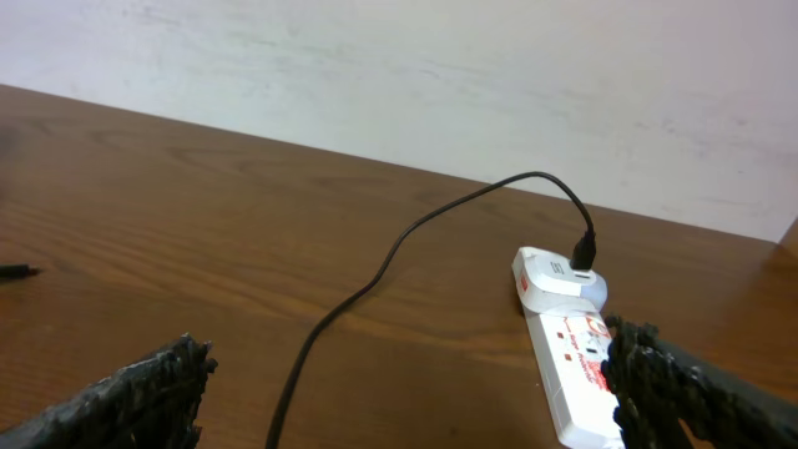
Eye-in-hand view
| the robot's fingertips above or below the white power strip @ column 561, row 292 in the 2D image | below |
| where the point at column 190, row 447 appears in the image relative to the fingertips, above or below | below |
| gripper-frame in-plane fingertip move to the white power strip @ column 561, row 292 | 13 centimetres to the right and 12 centimetres down |
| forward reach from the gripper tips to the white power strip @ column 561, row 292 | 20 centimetres |
